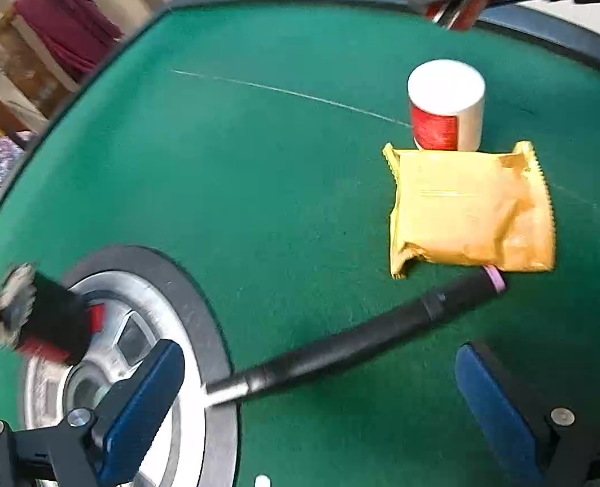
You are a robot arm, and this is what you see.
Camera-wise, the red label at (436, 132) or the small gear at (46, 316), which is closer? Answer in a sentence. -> In this photo, of the red label at (436, 132) and the small gear at (46, 316), the one closer to the camera is the red label.
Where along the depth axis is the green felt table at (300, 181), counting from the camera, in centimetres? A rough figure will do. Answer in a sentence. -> In camera coordinates, the green felt table at (300, 181) has a depth of 20 centimeters.
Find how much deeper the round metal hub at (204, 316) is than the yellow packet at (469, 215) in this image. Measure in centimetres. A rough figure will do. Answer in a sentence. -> The round metal hub at (204, 316) sits deeper in the scene than the yellow packet at (469, 215), by 5 centimeters.
